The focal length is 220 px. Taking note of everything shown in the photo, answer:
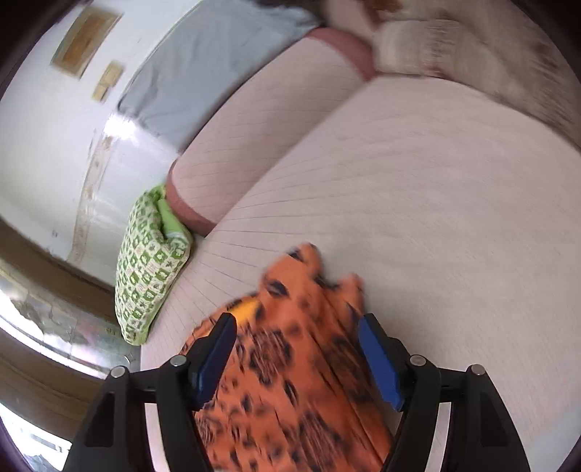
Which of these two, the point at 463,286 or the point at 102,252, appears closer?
the point at 463,286

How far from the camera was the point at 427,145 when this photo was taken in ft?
0.81

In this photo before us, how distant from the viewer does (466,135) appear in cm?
20.4

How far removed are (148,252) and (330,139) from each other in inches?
23.12

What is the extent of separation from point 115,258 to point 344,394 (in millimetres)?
1422

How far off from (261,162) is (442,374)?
599 millimetres

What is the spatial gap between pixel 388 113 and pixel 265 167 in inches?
13.87

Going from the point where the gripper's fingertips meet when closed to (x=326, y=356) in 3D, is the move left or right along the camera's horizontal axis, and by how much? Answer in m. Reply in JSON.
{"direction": "right", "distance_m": 0.026}

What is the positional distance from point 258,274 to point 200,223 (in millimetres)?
386

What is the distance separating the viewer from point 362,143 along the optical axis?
343 mm

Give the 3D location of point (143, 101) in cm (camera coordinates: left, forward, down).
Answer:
(50.2, 48.0, -51.6)

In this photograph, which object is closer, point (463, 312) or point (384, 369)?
point (384, 369)

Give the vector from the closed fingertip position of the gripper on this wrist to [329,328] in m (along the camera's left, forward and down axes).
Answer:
(-0.031, 0.067, 0.030)

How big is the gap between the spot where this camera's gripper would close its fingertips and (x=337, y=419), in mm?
101

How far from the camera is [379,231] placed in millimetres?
258

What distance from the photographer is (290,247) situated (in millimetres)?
358

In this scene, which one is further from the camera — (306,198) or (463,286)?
(306,198)

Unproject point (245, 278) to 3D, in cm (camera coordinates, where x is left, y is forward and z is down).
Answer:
(9.1, 40.7, 4.2)

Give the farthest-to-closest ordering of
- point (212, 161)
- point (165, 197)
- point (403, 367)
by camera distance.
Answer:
1. point (165, 197)
2. point (212, 161)
3. point (403, 367)

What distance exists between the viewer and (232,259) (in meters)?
0.47

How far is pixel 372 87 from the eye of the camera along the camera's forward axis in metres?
0.41

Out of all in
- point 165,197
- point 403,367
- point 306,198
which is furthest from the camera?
point 165,197

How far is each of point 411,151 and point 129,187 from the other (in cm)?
106.7

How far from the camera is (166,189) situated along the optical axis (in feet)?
2.21

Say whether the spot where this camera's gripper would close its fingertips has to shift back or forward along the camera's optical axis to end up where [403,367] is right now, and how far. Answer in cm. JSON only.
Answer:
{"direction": "back", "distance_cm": 6.1}

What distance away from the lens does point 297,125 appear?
1.666 ft

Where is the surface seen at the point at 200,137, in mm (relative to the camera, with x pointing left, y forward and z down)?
(282, 564, -357)
